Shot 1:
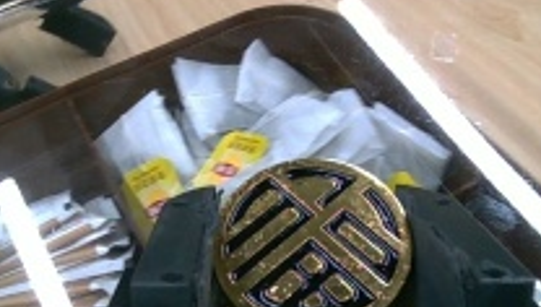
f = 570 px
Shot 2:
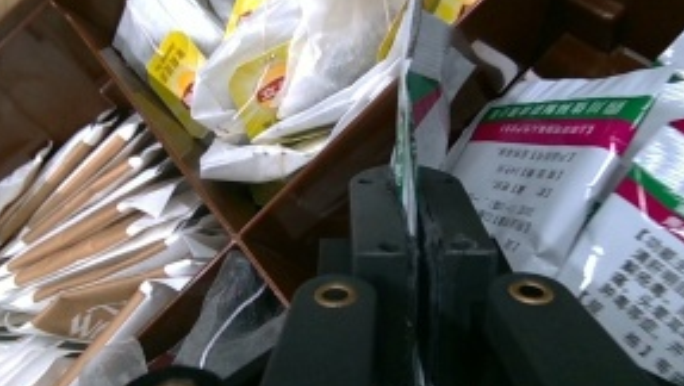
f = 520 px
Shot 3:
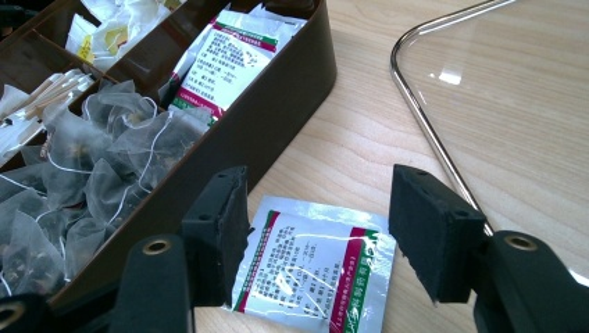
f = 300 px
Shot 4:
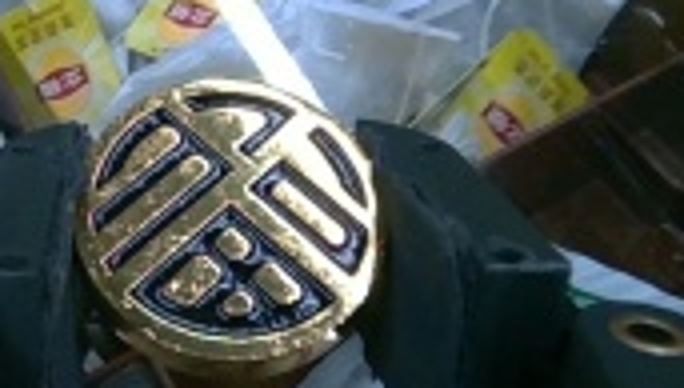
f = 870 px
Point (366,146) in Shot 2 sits 14 centimetres from the camera.
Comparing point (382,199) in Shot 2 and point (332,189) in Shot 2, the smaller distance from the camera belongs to point (382,199) in Shot 2.
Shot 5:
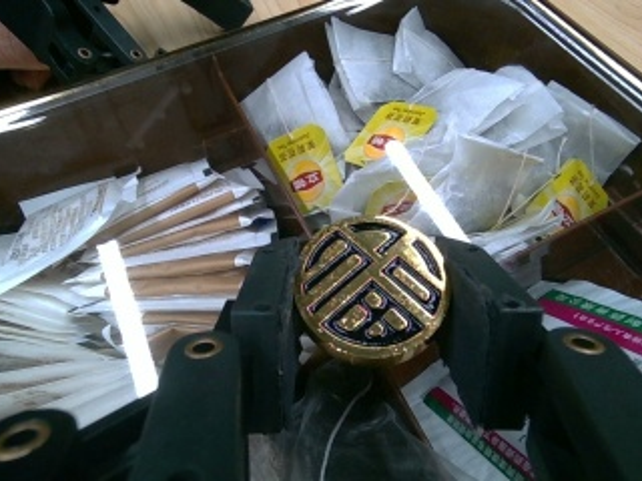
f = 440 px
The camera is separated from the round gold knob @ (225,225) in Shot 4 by 9 centimetres.
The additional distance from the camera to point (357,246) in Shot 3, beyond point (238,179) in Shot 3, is 6 centimetres.
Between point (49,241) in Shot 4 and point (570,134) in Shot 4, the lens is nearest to point (49,241) in Shot 4.
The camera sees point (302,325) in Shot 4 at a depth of 9 centimetres.
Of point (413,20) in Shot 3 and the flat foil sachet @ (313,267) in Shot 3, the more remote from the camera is point (413,20) in Shot 3.
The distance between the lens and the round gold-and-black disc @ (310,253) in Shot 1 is 9 centimetres.
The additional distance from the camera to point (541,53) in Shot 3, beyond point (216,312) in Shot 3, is 3 centimetres.
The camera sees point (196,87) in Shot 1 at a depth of 26 centimetres.
